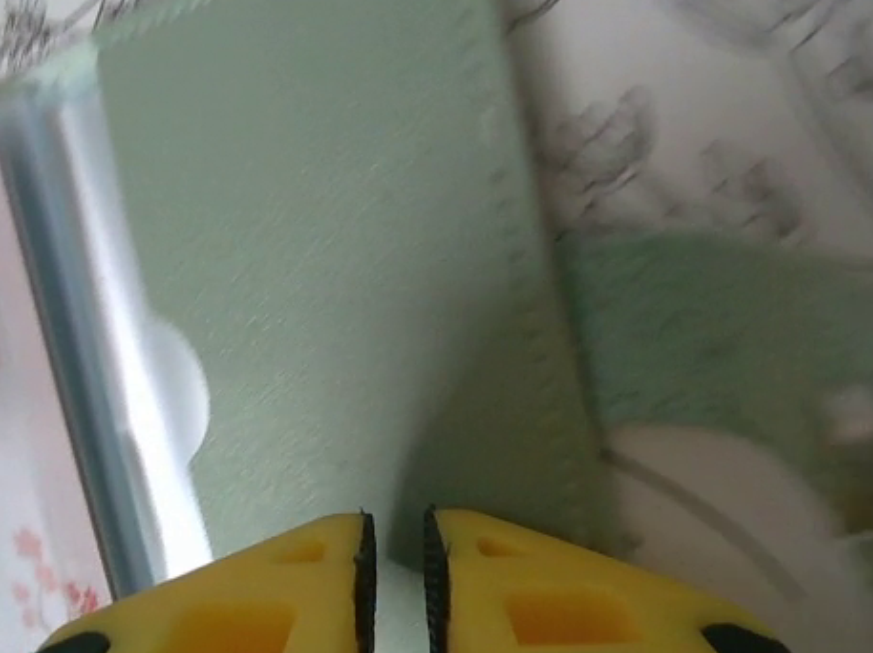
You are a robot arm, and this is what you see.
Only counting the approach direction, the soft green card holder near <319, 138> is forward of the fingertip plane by 2.3 centimetres.
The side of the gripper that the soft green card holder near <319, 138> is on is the left.
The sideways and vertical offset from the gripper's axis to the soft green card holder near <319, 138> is 1.0 centimetres left and 4.6 centimetres up.
